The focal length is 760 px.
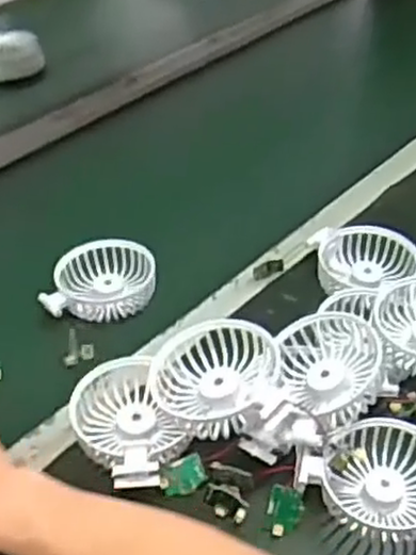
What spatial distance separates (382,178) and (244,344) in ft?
1.110

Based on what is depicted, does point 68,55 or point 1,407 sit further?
point 68,55

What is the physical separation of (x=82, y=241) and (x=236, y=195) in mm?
183

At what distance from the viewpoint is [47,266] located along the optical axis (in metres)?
0.728

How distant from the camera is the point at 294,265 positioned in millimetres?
693

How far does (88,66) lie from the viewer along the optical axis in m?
1.133

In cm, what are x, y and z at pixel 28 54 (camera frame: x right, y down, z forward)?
(-24.1, -29.8, 109.2)

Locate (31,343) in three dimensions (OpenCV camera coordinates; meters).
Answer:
(-0.150, 0.058, 0.663)

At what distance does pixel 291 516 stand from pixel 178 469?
0.086 metres

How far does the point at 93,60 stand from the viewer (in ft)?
3.735

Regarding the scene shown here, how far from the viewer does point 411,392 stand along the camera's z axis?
0.561 meters

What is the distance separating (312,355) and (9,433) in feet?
0.797

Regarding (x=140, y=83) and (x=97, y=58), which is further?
(x=97, y=58)

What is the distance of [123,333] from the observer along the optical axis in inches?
26.52

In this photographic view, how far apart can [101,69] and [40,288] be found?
1.719 feet

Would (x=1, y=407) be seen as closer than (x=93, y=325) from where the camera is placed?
Yes

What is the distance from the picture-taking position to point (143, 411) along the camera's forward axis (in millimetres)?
552

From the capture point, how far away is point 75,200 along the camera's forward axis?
0.810m

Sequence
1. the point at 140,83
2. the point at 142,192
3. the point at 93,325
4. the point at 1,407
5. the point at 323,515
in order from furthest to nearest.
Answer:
the point at 140,83 > the point at 142,192 > the point at 93,325 > the point at 1,407 > the point at 323,515

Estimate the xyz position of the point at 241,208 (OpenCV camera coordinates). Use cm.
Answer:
(3.6, -7.2, 81.0)

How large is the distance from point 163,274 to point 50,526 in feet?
1.155

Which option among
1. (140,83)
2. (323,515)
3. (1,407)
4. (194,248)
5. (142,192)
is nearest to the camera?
(323,515)

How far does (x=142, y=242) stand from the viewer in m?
0.758
